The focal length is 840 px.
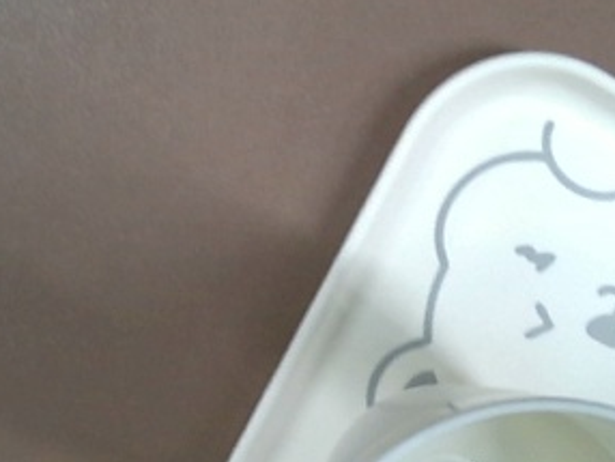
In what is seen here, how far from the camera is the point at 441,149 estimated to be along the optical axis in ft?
0.648

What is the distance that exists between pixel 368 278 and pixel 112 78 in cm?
7.8

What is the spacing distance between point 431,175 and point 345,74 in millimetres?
32

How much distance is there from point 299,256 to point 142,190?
4.1 cm

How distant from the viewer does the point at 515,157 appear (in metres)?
0.198

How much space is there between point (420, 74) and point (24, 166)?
0.321 ft

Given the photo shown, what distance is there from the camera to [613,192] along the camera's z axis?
199 millimetres

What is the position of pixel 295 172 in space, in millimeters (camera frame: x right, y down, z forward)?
(-3, -14, 204)

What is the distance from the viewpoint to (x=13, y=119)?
20.4 centimetres

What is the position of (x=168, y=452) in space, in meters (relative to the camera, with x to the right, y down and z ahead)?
(-0.035, 0.056, 0.211)

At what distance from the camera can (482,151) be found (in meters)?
0.198

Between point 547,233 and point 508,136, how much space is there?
2.5cm

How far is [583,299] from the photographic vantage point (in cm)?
20.2

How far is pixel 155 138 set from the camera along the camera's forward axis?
20.4cm

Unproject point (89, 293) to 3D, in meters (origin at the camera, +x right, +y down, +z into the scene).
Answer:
(-0.053, 0.016, 0.208)

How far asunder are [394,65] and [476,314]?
0.209 ft

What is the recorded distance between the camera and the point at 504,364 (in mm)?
204

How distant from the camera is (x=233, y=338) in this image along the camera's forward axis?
208 millimetres
